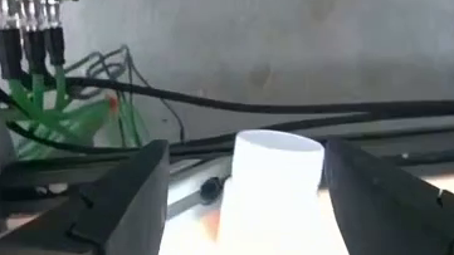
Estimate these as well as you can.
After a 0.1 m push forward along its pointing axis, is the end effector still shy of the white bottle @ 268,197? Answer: no
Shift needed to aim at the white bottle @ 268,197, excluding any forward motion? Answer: 0.010 m right and 0.043 m down
